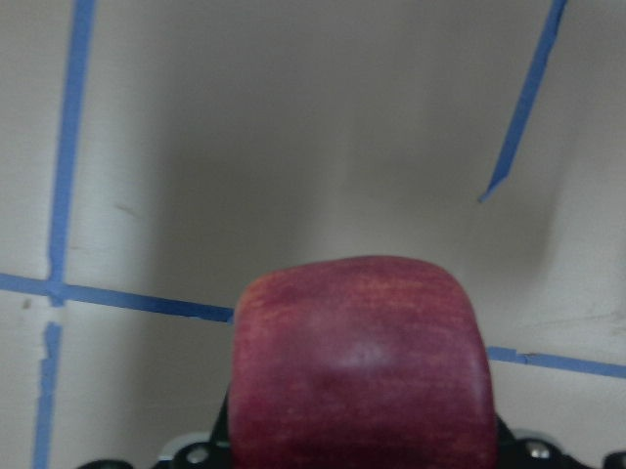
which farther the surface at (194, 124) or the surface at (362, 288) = the surface at (194, 124)
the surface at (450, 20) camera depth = 0.25 meters
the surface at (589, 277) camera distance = 0.30 meters
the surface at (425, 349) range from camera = 0.13 meters
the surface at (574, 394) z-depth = 0.33 meters
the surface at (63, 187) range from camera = 0.25 meters
